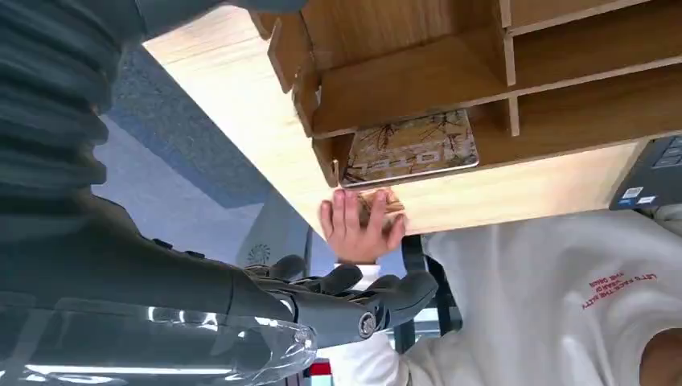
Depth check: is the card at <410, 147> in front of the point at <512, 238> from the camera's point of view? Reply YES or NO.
YES.
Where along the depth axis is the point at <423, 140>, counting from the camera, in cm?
15.5 cm.
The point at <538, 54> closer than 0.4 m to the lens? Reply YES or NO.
YES.
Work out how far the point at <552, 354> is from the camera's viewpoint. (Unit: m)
0.565 m.
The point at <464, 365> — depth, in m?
0.594 m.
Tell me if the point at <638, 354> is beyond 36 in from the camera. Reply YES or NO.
NO.
